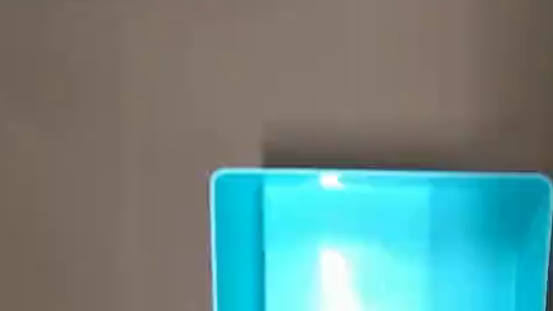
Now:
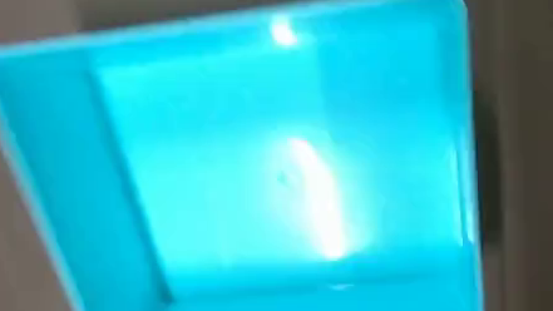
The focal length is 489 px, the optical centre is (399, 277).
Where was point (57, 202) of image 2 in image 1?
[223, 275]
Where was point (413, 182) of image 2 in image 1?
[482, 301]
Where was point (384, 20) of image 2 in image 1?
[484, 186]
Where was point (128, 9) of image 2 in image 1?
[299, 151]
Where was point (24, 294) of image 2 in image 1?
out of view
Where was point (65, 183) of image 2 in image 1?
[230, 263]
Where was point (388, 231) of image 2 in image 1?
out of view
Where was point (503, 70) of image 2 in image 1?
out of view
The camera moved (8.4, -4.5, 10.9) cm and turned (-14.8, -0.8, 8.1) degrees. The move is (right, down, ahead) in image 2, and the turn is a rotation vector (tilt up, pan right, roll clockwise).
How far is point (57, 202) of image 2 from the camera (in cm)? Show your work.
In image 1: (223, 275)
Lens distortion: small
Without the rotation = (223, 275) rotated by (14.8, 0.8, -8.1) degrees = (218, 172)
Disparity in x = 218 − 57 = 161 px
Pixels from centre = 218 − 399 = -181 px
Depth = (focal length × move right − pixels from centre × move ahead) / disparity = (489 × 8.4 − (-181) × 10.9) / 161 = (4107.6 − (-1972.9)) / 161 = 6080.5 / 161 = 37.8 cm
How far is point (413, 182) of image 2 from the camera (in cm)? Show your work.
In image 1: (482, 301)
Lens distortion: small
Without the rotation = (482, 301) rotated by (14.8, 0.8, -8.1) degrees = (485, 161)
Disparity in x = 485 − 413 = 72 px
Pixels from centre = 485 − 399 = 86 px
Depth = (focal length × move right − pixels from centre × move ahead) / disparity = (489 × 8.4 − 86 × 10.9) / 72 = (4107.6 − 937.4) / 72 = 3170.2 / 72 = 44.0 cm
